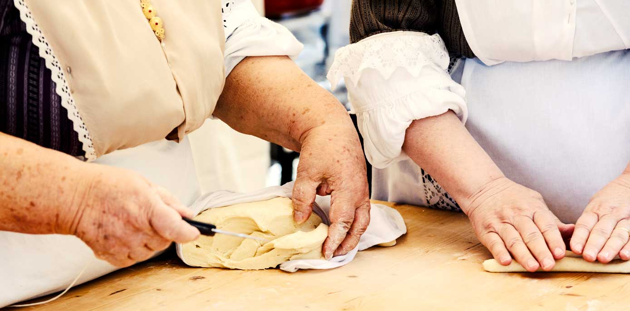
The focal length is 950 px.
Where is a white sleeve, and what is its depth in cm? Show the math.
Location: (396, 88)
Opposite edges: (366, 156), (420, 32)
Apparent size = sqrt((420 - 366)^2 + (156 - 32)^2) = 135 px
Actual size ≈ 20.9 cm
Distance = focal length * actual size / apparent size = 950 * 20.9 / 135 = 147.1 cm
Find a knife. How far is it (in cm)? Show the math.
Location: (214, 230)
Opposite edges: (184, 221), (264, 241)
Apparent size = sqrt((264 - 184)^2 + (241 - 221)^2) = 82 px
Actual size ≈ 9.7 cm
Distance = focal length * actual size / apparent size = 950 * 9.7 / 82 = 112.4 cm
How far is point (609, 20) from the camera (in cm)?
135.3
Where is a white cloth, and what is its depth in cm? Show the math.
Location: (371, 236)
Opposite edges: (192, 206), (402, 234)
Apparent size = sqrt((402 - 192)^2 + (234 - 206)^2) = 212 px
Actual size ≈ 31.6 cm
Distance = focal length * actual size / apparent size = 950 * 31.6 / 212 = 141.6 cm
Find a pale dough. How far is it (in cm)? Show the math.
Location: (261, 226)
Opposite edges: (181, 247), (327, 229)
Apparent size = sqrt((327 - 181)^2 + (247 - 229)^2) = 147 px
Actual size ≈ 20.9 cm
Distance = focal length * actual size / apparent size = 950 * 20.9 / 147 = 135.1 cm
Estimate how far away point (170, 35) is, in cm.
124.8
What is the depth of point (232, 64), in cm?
145.2
